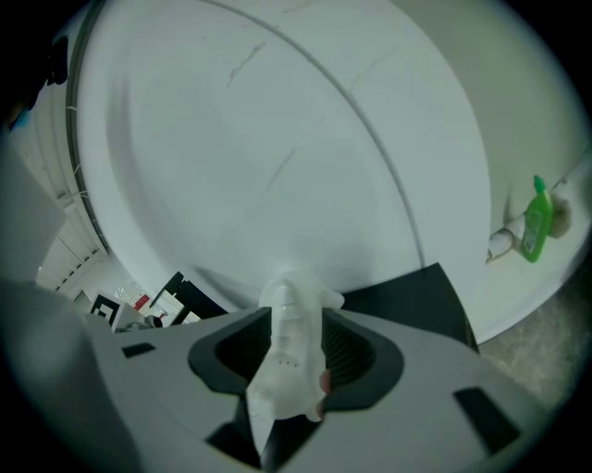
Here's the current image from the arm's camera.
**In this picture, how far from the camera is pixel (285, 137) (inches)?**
3.9 inches.

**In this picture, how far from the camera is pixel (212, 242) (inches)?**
7.8 inches.

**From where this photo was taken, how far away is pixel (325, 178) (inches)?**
4.3 inches.

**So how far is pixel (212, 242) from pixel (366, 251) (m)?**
0.213 meters.

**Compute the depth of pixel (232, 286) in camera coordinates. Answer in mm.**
256 millimeters.

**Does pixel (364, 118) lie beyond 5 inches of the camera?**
No.

